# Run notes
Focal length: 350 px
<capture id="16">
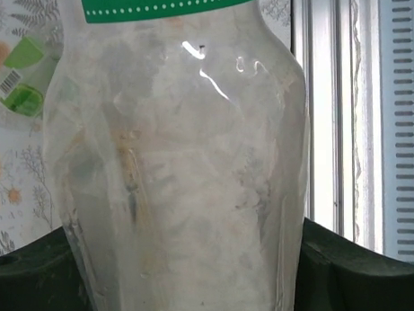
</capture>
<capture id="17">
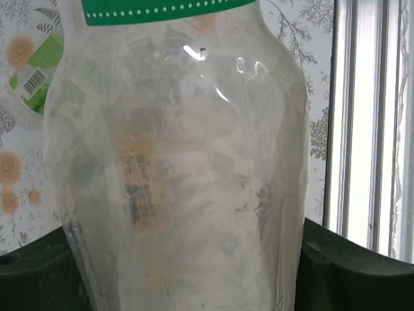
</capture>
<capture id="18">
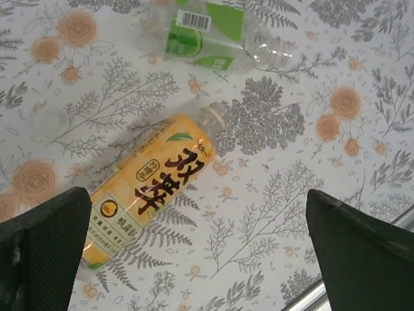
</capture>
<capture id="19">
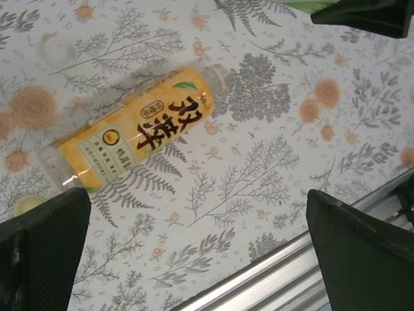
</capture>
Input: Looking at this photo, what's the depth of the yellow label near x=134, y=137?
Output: approximately 32.3 centimeters
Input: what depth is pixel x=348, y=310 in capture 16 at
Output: approximately 5.8 centimeters
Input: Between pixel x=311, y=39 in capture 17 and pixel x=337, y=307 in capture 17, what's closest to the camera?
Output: pixel x=337, y=307 in capture 17
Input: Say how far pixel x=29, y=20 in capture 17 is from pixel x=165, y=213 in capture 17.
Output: approximately 45.9 centimeters
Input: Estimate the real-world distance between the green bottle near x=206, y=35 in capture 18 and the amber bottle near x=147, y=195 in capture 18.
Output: approximately 16.7 centimeters
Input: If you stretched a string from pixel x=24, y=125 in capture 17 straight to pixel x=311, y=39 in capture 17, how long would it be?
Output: approximately 35.1 centimeters
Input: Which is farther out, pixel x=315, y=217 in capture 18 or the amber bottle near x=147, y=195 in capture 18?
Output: the amber bottle near x=147, y=195 in capture 18
